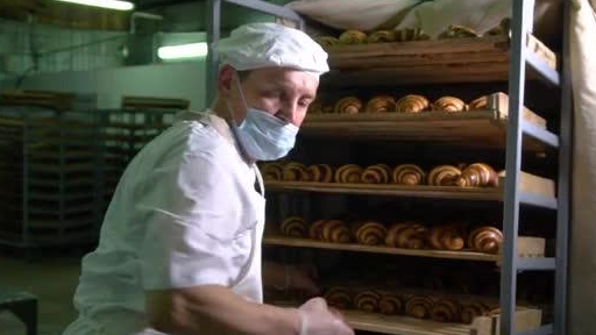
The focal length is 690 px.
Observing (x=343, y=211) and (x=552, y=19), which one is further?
(x=343, y=211)

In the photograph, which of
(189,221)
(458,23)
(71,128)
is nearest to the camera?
(189,221)

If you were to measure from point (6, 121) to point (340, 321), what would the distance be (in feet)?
24.4

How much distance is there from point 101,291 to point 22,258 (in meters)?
7.29

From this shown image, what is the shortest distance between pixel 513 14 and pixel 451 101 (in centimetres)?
39

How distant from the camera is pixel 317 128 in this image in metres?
2.66

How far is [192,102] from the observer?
8.81 meters

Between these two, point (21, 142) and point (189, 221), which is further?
point (21, 142)

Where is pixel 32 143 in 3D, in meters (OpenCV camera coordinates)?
(-3.01, -0.27, 7.80)

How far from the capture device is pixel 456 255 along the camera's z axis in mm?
2320

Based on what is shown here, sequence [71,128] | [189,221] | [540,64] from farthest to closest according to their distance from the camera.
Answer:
[71,128] → [540,64] → [189,221]

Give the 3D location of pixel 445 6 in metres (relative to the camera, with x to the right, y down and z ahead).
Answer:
(0.58, -0.64, 2.76)

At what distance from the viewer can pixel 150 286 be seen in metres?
1.29

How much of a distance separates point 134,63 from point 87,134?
11.1 ft

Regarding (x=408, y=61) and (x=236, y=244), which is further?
(x=408, y=61)

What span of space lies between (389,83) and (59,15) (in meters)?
8.83

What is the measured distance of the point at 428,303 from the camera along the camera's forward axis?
2.52 metres

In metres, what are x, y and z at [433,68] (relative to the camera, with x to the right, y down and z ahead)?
(0.52, -0.38, 2.66)

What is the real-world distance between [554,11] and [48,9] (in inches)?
368

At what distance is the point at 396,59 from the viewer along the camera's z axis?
8.37ft

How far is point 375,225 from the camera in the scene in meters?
2.58

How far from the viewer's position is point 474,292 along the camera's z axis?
273cm

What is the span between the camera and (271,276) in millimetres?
2143
